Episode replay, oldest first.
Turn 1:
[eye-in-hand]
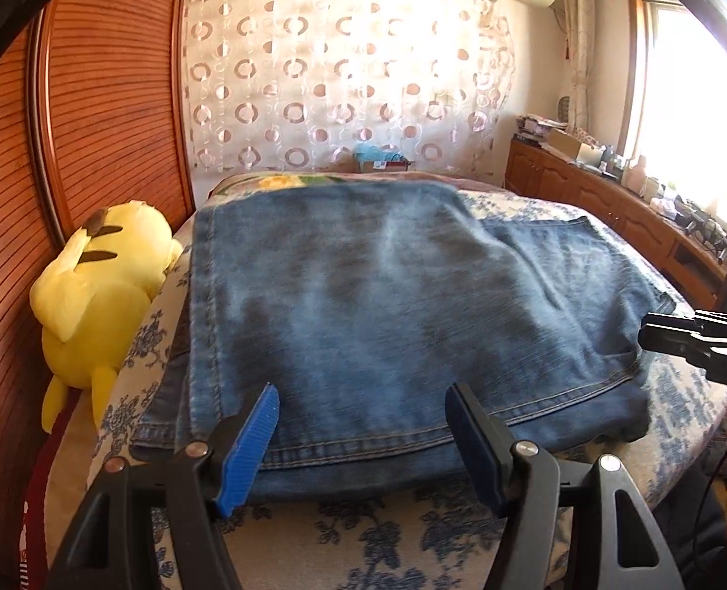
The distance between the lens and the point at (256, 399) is 0.097m.
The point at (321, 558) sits 0.095m from the camera.
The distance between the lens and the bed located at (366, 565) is 0.093m.
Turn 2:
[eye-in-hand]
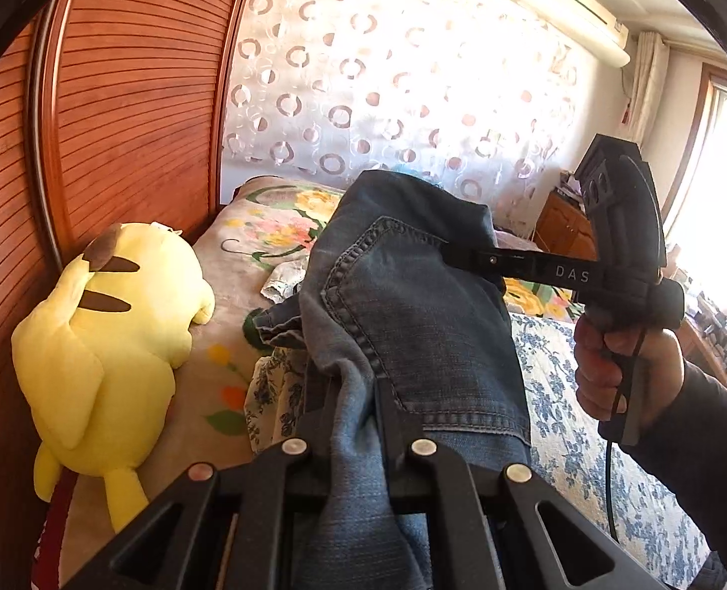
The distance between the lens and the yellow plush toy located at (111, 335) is 0.287m.
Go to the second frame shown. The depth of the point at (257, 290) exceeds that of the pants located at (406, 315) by 0.454m.
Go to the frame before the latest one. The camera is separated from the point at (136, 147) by 0.650m.
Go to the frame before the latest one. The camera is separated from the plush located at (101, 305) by 0.355m.
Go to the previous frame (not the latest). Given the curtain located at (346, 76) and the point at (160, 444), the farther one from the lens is the curtain located at (346, 76).
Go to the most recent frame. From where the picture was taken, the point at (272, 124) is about 1.614m away.
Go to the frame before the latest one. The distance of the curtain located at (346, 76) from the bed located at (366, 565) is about 2.142m.
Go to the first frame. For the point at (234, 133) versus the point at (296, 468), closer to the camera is the point at (296, 468).
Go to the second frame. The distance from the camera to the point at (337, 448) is 0.086m.
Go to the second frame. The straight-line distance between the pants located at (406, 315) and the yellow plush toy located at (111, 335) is 0.368m.
